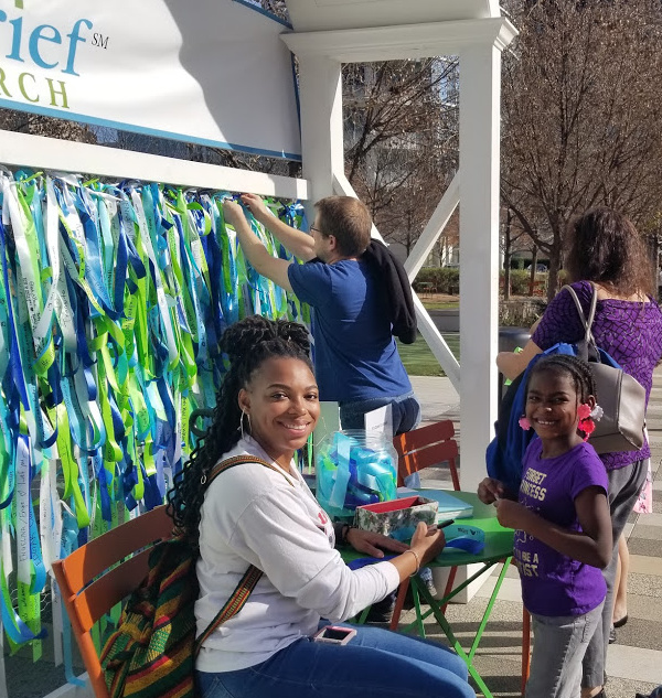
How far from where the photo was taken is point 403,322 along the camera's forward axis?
13.1ft

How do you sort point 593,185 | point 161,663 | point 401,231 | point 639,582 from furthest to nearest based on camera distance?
point 401,231, point 593,185, point 639,582, point 161,663

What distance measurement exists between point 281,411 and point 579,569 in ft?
3.43

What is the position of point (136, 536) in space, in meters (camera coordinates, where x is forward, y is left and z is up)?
(2.48, 0.54, -0.52)

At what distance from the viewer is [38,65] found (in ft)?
9.12

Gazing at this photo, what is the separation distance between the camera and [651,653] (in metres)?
3.88

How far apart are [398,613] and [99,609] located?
1.41 meters

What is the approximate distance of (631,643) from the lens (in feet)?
13.1

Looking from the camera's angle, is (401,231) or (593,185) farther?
(401,231)

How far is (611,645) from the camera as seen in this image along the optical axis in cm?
398

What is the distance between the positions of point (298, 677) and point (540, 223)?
1345 centimetres

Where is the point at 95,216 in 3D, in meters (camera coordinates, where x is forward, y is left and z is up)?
(2.95, 0.77, 0.43)

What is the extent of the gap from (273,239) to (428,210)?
53.5 feet

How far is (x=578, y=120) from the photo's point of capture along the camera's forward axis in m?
10.9

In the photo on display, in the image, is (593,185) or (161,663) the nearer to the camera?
(161,663)

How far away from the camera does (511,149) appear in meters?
11.3

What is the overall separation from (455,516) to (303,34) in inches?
96.6

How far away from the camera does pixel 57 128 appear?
8.23m

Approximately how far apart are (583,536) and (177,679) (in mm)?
1176

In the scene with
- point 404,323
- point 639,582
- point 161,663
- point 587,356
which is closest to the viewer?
point 161,663

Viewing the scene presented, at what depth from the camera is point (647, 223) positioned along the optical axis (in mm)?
14062

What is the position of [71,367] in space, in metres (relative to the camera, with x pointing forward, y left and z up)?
(2.85, 0.82, -0.06)

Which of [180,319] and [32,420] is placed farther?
[180,319]
